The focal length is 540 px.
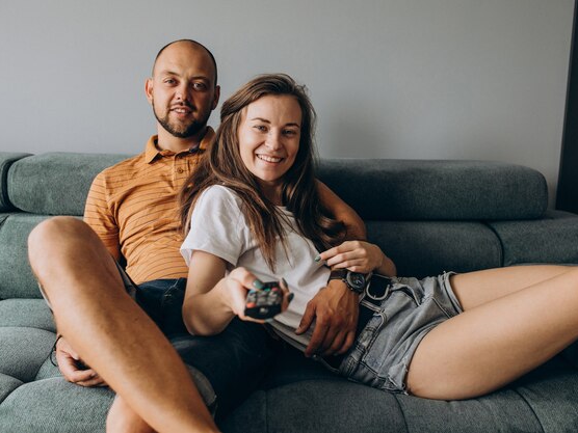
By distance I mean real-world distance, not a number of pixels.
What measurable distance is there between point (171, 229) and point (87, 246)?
20.3 inches

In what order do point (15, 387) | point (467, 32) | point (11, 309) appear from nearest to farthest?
point (15, 387) < point (11, 309) < point (467, 32)

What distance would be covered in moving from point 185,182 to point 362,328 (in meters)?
0.59

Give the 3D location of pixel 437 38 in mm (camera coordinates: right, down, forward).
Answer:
(550, -660, 2005)

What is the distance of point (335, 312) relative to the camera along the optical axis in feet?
3.89

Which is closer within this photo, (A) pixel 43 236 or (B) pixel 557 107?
(A) pixel 43 236

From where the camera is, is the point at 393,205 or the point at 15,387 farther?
the point at 393,205

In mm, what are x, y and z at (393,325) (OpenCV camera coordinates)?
(235, 245, 1212)

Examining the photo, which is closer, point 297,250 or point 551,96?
point 297,250

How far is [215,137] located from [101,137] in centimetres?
83

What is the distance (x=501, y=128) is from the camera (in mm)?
2077

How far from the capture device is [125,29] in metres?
1.98

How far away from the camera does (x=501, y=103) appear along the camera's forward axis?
2057mm

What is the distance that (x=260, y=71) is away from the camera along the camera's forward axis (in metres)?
2.02

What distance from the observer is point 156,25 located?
1.97 m

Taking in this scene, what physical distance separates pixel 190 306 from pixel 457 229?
3.21 feet

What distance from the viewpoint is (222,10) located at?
1.97 meters

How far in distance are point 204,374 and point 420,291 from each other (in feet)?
1.92

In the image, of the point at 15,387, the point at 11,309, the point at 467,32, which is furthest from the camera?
the point at 467,32

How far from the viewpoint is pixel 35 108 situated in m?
2.04

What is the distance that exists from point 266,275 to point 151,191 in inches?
22.1

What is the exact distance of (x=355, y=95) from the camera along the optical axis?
2039mm

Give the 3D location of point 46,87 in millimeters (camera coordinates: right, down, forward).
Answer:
(-909, -483, 2025)
